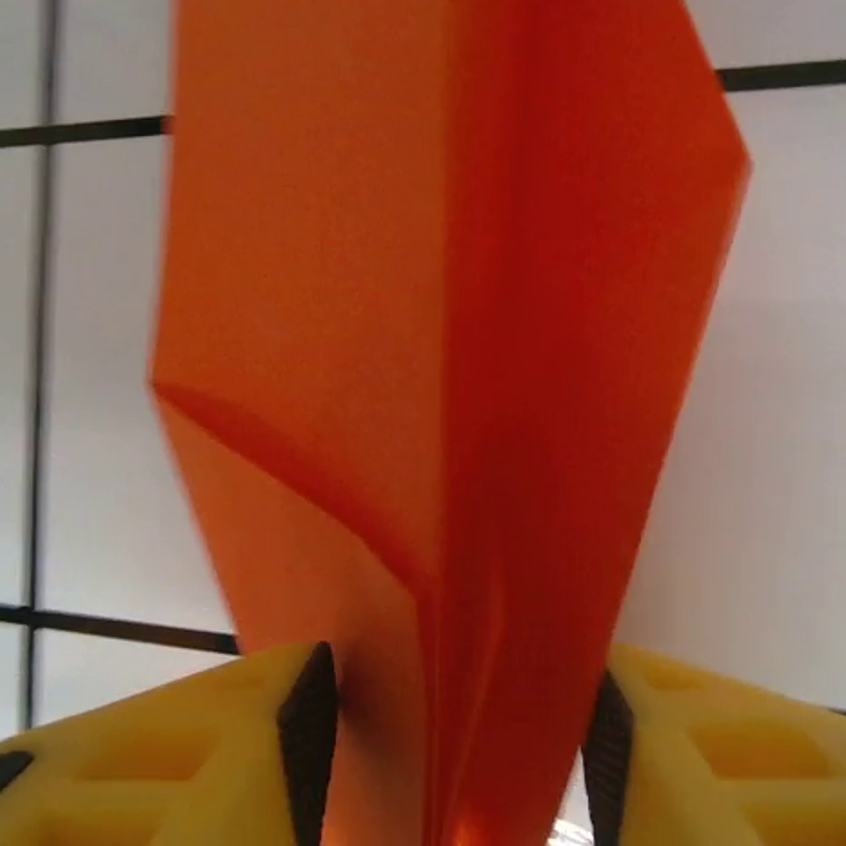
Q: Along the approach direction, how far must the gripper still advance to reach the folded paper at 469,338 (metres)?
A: ~0.042 m
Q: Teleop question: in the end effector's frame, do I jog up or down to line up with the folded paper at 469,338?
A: up
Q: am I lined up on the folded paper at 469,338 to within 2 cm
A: no
